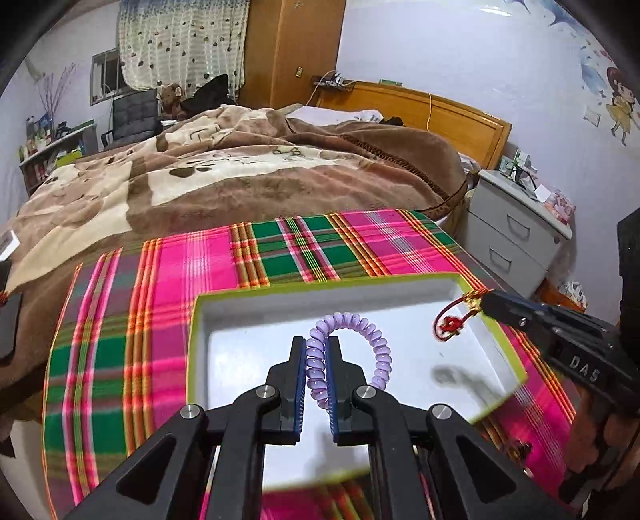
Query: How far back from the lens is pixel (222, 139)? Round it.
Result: 0.81 metres
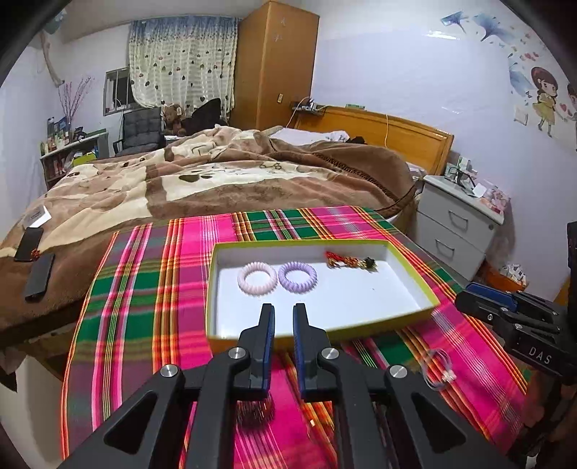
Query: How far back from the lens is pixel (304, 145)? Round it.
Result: 1.30 metres
